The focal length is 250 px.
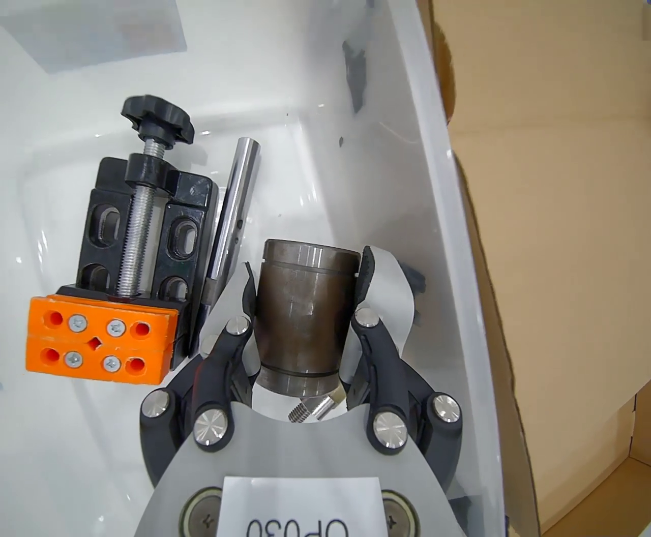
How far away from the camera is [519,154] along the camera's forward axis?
0.144 meters

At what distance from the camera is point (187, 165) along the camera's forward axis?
0.490 feet

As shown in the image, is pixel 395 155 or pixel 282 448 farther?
pixel 395 155

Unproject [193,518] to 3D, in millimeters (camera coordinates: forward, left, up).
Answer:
(48, 22, -51)

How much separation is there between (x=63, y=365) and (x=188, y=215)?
8.4cm

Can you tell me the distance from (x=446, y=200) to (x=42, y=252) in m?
0.205

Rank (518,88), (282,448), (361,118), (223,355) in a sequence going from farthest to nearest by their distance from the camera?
1. (518,88)
2. (361,118)
3. (223,355)
4. (282,448)

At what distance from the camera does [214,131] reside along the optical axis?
0.151 metres

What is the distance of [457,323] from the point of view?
3.31 inches

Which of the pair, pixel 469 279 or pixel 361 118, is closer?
pixel 469 279

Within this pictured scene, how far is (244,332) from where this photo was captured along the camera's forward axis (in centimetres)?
8.8

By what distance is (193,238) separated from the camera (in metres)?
0.142

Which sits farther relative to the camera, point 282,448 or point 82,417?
point 82,417

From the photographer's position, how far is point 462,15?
11.4 centimetres

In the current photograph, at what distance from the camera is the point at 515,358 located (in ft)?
0.439

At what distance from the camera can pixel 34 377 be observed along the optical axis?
138 mm

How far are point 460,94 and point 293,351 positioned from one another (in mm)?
163

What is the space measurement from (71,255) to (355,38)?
0.599 feet

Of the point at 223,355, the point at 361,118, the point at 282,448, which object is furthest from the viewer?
the point at 361,118

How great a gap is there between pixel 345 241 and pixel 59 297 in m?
0.144

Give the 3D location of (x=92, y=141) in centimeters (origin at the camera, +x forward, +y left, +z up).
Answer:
(14.0, 12.4, 7.3)

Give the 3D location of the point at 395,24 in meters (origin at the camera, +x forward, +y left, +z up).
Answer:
(0.074, -0.030, 0.080)
